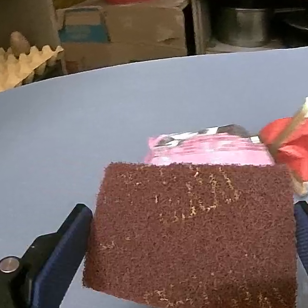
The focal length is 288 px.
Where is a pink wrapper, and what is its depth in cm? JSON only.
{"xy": [203, 147], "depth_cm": 20.3}
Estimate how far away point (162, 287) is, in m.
0.095
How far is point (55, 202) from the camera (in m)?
0.220
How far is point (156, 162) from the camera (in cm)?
22.6
